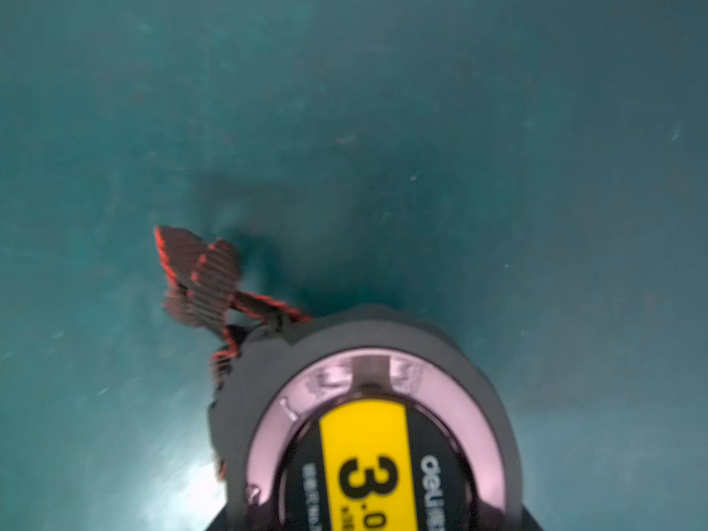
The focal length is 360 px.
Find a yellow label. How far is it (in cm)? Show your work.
Location: (365, 442)
Endpoints: (329, 504), (414, 495)
Size in the image = √((414 - 329)² + (504 - 495)²) = 85 px
Actual size ≈ 1.6 cm
Depth = focal length × actual size / size in the image = 360 × 1.6 / 85 = 6.8 cm
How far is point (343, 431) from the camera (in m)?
0.067
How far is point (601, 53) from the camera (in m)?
0.102
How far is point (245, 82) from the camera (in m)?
0.105
